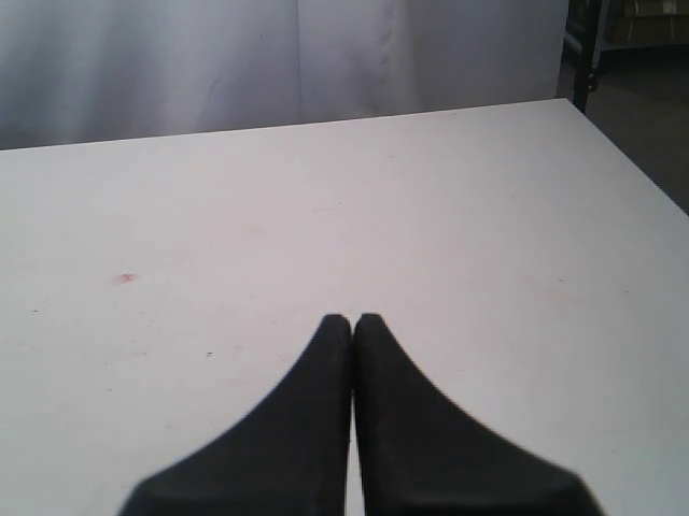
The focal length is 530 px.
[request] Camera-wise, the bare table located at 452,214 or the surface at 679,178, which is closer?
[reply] The bare table located at 452,214.
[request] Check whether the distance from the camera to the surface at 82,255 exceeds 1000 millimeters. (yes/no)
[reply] No.
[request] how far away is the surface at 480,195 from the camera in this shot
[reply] 503 millimeters.
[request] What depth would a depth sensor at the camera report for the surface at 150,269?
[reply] 442 millimeters.
